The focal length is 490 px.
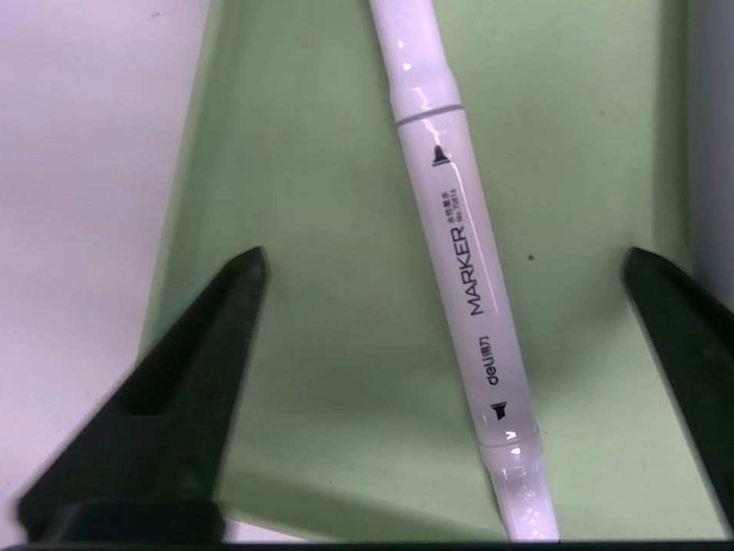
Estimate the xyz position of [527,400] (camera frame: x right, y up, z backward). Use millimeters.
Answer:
(41, -32, -122)

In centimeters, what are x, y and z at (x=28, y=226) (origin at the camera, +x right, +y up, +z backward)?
(-9.1, 1.3, -14.0)

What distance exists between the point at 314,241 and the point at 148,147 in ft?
0.164

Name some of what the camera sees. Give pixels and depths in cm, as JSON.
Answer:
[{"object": "untouched marker pen", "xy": [462, 260], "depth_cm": 11.4}]

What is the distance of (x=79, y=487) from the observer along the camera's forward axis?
0.066 metres

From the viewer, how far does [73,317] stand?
14.3cm

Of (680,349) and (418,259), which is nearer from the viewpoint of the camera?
(680,349)

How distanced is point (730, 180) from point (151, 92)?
0.140 m

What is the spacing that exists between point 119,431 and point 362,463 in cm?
8.0

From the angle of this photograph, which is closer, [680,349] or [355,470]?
[680,349]

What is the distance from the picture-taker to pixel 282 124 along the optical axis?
127 millimetres

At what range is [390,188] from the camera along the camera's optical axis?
0.126 metres

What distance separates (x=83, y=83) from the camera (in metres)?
0.132

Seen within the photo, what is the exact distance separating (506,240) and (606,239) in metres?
0.026

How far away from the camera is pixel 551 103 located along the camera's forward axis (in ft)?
0.390

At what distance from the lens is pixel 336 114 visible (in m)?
0.125

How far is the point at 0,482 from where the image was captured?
154 millimetres
